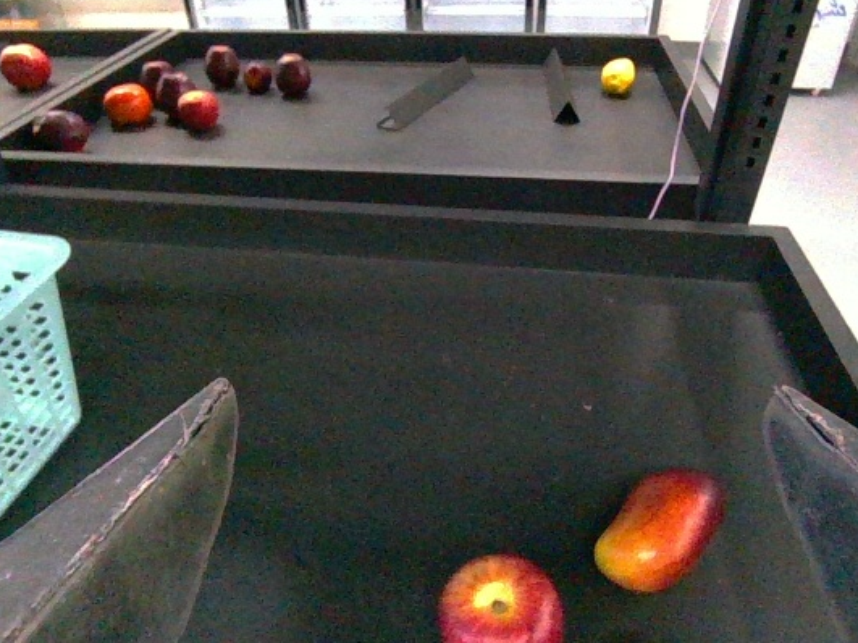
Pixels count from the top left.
Prompt: How far must the end effector move forward until its tips are level with the apple seen at (498, 603), in mm?
Response: 167 mm

Prompt: What side-to-side motion aligns the claw with the apple seen at (498, 603), in mm?
Response: right 24 mm

